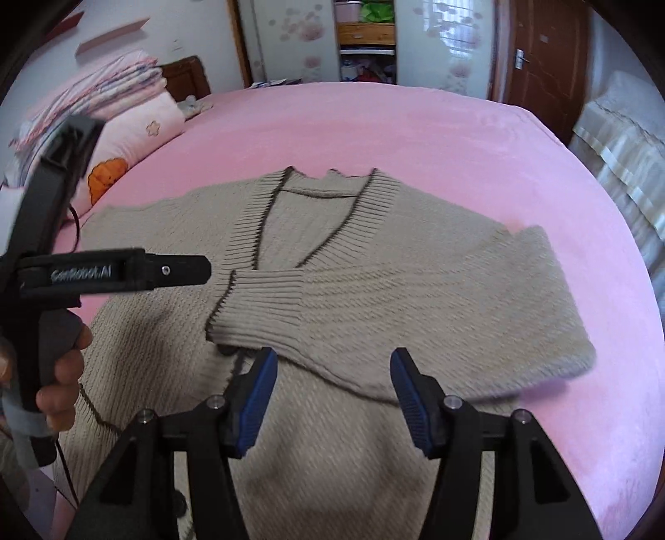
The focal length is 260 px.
1. In three-dimensional space, how far apart are the spot at pixel column 459, row 163 and the spot at pixel column 418, row 320?
A: 35 centimeters
B: 22 centimeters
A
2. From this vantage point, how far off is the pink bed at pixel column 457, row 137?
A: 193 centimeters
B: 96 centimeters
C: 24 centimeters
D: 48 centimeters
D
3. What's the z-distance of the spot at pixel column 469, row 280 from the camera?
A: 24 centimeters
B: 50 centimeters
A
4. How far back from the lens is the beige cardigan at pixel column 333, row 299?
A: 24 centimeters
B: 17 centimeters
A
5. Depth of the spot at pixel column 153, row 119 from the viewer?
A: 35 centimeters
B: 62 centimeters
B
6. how far the beige cardigan at pixel column 333, row 299 from the pink bed at pixel column 457, row 137
A: 26 centimeters
B: 53 centimeters
B
7. The spot at pixel column 337, row 144 closer than 23 centimeters to the lens?
A: No
B: Yes
A
